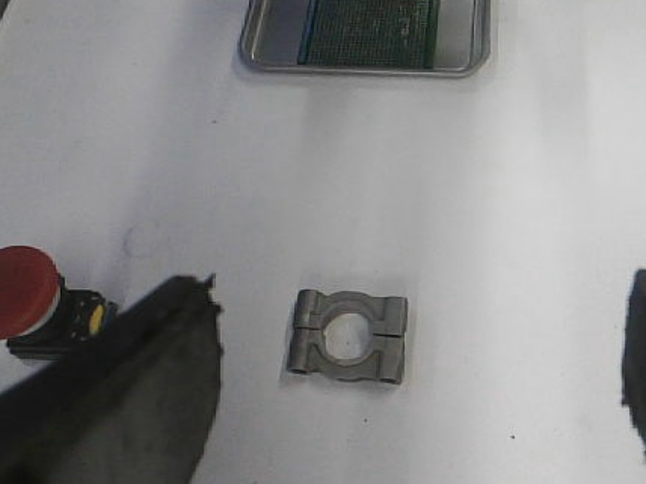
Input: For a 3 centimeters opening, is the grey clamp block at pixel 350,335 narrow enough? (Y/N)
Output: N
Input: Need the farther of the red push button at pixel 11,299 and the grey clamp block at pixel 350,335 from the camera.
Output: the grey clamp block
